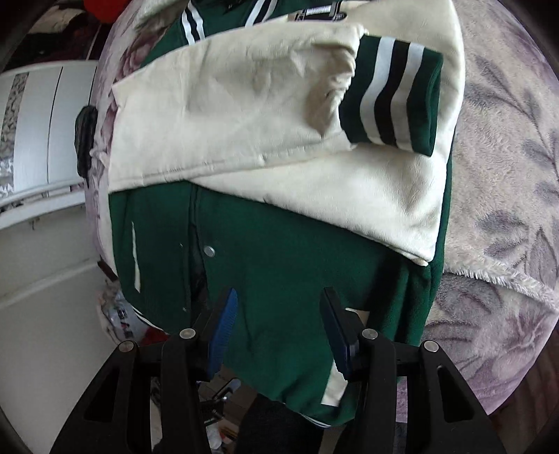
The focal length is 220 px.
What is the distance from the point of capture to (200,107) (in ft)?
0.687

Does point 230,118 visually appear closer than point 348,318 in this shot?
No

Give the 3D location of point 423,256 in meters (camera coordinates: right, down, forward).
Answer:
(0.120, 0.014, 0.151)

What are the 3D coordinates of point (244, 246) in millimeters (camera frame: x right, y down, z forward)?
(-35, 7, 231)

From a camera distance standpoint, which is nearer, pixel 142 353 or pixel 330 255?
pixel 142 353

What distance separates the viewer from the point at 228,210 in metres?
0.232

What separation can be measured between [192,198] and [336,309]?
0.748ft

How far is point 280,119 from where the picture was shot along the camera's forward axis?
0.173 meters

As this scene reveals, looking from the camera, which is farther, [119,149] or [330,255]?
[119,149]

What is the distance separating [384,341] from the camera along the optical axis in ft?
0.225

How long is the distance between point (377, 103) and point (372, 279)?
0.148 meters

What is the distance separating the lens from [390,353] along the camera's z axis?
6.2cm

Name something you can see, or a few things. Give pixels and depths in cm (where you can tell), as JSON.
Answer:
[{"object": "jacket", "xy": [286, 251], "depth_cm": 21.0}, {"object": "white cabinet", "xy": [38, 139]}, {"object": "plush blanket", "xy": [506, 195]}]

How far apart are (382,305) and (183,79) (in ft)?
1.157

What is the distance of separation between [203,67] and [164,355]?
0.285 meters

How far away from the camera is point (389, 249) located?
6.79 inches

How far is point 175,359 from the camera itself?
6.0cm

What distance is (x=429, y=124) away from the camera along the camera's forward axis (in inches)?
4.00
